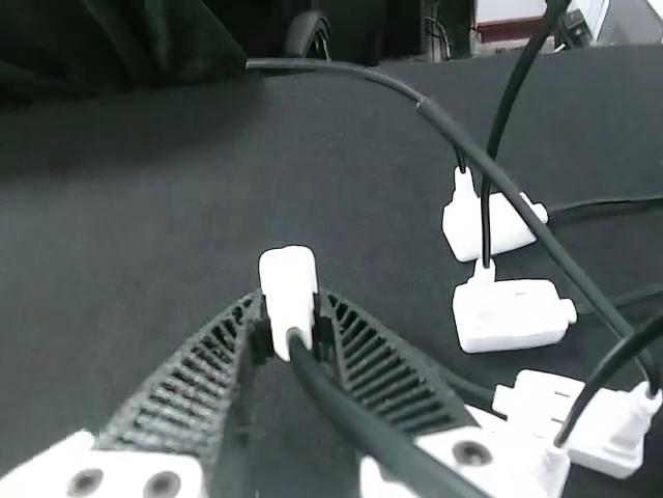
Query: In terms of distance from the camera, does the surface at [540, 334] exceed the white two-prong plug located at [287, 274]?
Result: Yes
